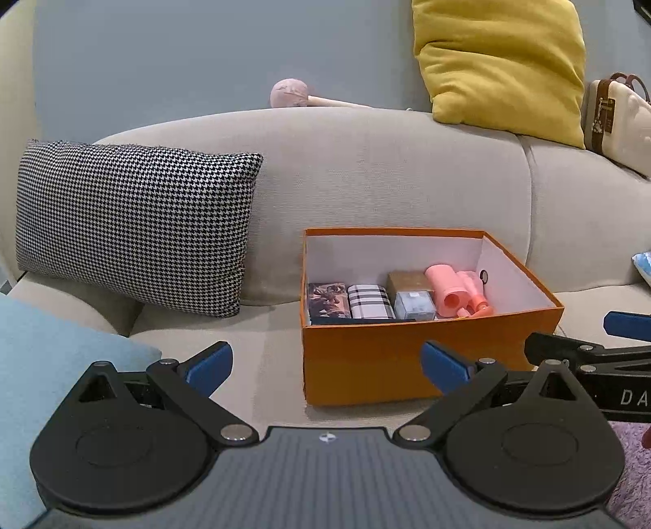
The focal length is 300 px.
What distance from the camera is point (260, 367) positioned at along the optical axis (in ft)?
1.120

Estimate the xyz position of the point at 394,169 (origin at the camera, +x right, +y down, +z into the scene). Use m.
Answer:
(0.103, -0.145, 0.417)

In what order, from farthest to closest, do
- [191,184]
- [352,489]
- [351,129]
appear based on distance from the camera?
1. [351,129]
2. [191,184]
3. [352,489]

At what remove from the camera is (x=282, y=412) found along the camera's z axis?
294mm

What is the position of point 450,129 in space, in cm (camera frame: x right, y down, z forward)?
(20.1, -22.3, 41.7)

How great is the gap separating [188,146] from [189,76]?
0.715 feet

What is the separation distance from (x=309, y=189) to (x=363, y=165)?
0.278 feet

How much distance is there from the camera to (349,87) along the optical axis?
502mm

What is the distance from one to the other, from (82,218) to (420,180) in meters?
0.483

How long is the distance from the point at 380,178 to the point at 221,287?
0.266 meters

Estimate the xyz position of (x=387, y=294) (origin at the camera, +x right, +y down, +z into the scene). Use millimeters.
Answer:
(95, 37, 445)

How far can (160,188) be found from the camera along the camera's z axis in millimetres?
308

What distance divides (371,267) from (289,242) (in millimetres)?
124

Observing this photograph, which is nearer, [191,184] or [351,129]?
[191,184]

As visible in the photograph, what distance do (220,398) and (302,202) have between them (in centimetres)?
27.8

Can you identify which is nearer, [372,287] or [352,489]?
[352,489]

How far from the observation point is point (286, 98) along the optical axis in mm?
475

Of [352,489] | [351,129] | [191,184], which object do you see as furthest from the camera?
[351,129]

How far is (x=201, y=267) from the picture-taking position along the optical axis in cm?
35.8

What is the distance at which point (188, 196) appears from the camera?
315 millimetres

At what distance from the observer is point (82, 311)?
0.339 meters

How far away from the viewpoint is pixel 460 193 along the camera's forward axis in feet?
1.392

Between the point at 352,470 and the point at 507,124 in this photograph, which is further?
the point at 507,124
